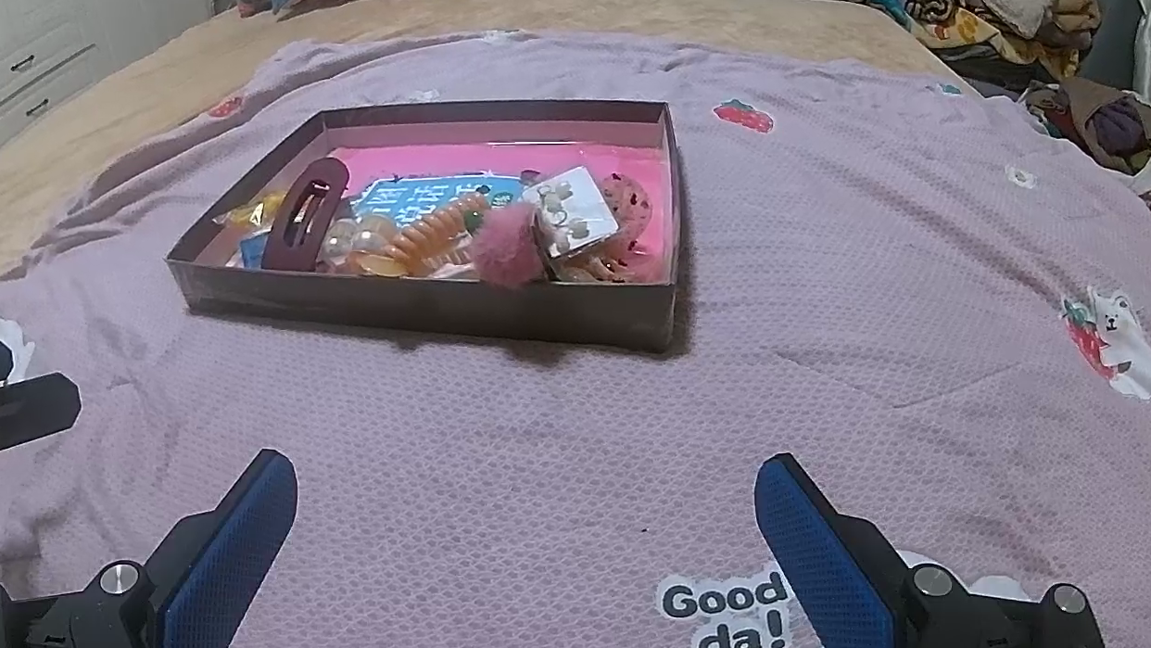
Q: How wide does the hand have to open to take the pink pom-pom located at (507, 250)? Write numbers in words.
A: three centimetres
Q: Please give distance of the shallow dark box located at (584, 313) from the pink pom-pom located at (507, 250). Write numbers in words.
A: five centimetres
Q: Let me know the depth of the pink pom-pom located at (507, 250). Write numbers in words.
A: twenty-four centimetres
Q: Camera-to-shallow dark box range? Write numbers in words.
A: twenty-six centimetres
